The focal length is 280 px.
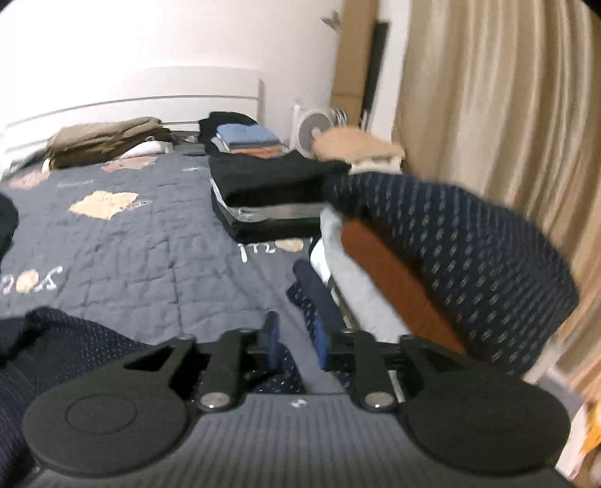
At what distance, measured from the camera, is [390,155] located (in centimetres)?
130.6

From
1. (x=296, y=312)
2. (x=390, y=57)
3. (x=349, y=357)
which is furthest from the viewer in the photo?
(x=390, y=57)

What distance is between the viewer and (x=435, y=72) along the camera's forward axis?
99.5 cm

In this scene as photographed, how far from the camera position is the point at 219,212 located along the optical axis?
627mm

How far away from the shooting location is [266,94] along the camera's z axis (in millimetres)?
1587

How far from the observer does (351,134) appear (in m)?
1.44

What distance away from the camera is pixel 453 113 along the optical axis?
0.97 meters

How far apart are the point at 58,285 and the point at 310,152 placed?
4.812 ft

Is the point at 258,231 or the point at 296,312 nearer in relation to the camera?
the point at 296,312

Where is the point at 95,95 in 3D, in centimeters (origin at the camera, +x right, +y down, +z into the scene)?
(-115.7, -89.3, 109.2)

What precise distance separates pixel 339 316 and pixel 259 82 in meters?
1.71

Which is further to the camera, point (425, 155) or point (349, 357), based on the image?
point (425, 155)

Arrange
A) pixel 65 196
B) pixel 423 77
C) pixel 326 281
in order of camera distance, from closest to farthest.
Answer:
pixel 326 281 → pixel 65 196 → pixel 423 77

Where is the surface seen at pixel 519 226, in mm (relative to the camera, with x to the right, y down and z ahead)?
(206, -24, 198)

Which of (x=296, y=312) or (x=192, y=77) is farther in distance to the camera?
(x=192, y=77)

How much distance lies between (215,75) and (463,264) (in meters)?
1.72

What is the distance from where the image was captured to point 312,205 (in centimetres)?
57.1

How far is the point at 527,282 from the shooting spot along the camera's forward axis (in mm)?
157

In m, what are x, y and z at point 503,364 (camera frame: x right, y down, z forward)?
(0.139, 0.076, 0.138)

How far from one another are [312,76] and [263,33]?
0.46 metres

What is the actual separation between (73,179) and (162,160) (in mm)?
424

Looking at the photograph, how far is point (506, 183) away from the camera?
2.686ft

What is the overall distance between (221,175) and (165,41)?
1.36 m
